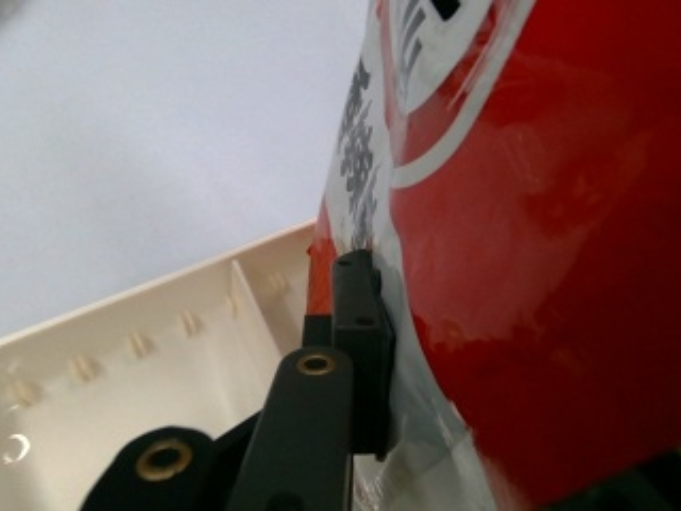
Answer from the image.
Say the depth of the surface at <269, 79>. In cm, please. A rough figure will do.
33 centimetres

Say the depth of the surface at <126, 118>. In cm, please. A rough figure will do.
29 centimetres

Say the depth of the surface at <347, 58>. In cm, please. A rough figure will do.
36 centimetres

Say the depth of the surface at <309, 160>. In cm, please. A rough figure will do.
30 centimetres

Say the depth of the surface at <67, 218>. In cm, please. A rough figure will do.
26 centimetres

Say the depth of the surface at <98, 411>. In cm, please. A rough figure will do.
21 centimetres

